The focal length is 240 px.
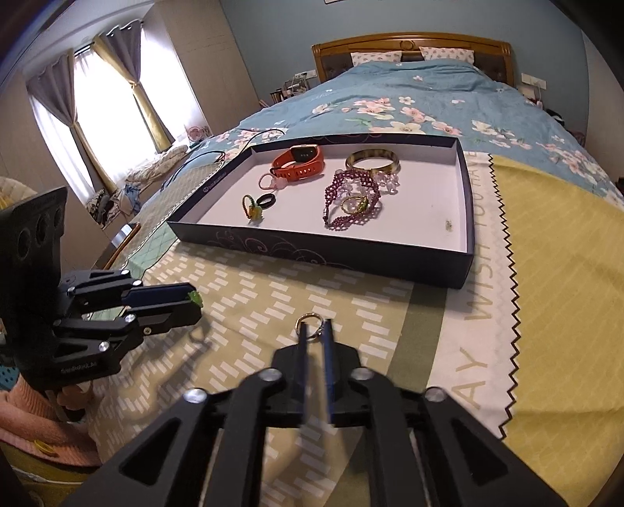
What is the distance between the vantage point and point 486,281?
0.13 meters

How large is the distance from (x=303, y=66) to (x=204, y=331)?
2.70m

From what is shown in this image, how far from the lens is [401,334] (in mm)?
125

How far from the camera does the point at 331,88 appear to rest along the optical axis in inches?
47.96

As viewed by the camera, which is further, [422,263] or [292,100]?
[292,100]

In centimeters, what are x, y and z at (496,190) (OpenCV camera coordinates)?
(18.2, -8.0, 17.7)

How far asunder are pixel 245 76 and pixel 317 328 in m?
3.11

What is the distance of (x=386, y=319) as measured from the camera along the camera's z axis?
13.4cm

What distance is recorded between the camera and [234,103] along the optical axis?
2.11 meters

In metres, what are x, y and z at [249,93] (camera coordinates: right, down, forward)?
(-0.759, -2.106, 2.205)

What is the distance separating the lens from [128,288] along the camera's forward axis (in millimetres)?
144

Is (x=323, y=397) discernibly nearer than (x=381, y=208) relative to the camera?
Yes

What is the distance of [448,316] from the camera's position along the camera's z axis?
0.12 m

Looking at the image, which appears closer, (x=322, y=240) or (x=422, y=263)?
(x=422, y=263)

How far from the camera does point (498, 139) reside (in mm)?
424

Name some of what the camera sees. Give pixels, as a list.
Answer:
- yellow cloth [565,273]
- gold ring [310,321]

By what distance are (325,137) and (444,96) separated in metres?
0.94

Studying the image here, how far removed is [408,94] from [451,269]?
3.028 ft
